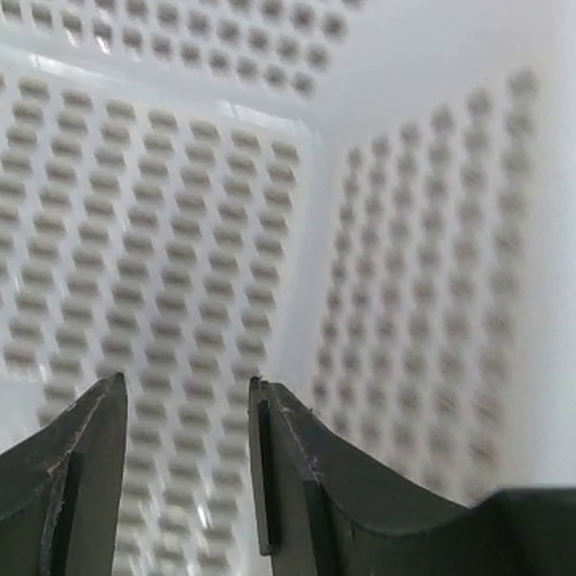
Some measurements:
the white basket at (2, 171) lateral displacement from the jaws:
6.7 centimetres to the left
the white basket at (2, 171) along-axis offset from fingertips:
9.6 centimetres
